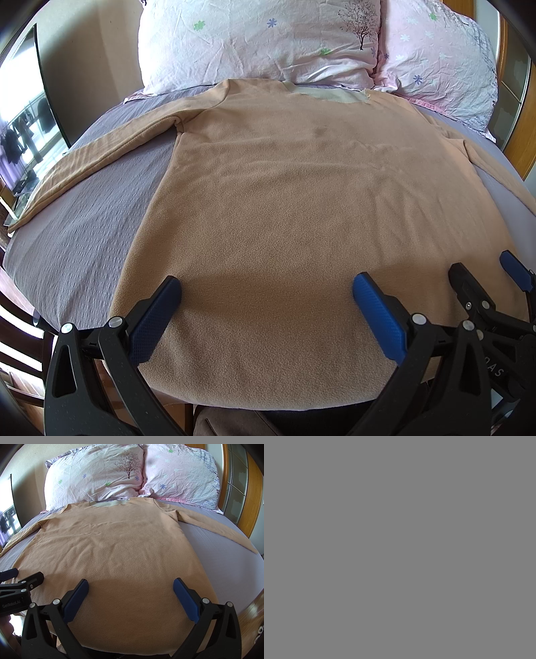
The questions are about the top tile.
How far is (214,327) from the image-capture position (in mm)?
97

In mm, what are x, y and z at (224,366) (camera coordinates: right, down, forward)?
(-21, 75, 84)

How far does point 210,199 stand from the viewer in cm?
15.2

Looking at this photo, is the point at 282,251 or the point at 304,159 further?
the point at 304,159

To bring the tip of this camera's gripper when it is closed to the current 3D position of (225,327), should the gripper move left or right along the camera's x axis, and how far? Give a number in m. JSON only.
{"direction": "left", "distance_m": 0.021}

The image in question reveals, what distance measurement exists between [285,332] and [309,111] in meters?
0.26

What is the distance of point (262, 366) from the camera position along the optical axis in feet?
0.28

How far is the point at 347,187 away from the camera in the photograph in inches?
6.27

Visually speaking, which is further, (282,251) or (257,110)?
(257,110)

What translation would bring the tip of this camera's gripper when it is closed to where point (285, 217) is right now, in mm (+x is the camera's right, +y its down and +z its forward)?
(13, -36, 11)

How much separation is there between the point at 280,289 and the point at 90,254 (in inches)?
5.99

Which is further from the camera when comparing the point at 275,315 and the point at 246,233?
the point at 246,233

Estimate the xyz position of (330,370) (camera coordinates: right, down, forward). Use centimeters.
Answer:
(3.2, 7.7, 8.1)

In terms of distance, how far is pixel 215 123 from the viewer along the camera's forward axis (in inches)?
8.61

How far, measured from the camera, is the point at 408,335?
55 mm

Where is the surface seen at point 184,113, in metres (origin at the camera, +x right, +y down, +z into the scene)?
(-0.096, -0.124, 0.207)

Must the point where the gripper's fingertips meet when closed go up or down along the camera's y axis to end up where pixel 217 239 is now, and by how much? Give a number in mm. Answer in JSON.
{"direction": "up", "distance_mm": 22}

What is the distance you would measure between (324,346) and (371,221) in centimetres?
9.3

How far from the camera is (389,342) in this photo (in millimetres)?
61

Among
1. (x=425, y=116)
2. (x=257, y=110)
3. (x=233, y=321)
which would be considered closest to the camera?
(x=233, y=321)

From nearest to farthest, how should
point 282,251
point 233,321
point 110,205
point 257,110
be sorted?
point 233,321, point 282,251, point 110,205, point 257,110

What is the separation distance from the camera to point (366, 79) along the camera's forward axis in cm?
33.1

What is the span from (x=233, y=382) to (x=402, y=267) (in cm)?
12.4

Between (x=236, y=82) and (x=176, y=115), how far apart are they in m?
0.17

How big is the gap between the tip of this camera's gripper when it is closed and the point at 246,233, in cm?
2.8

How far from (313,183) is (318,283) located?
0.08 m

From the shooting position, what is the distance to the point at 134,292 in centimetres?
10.3
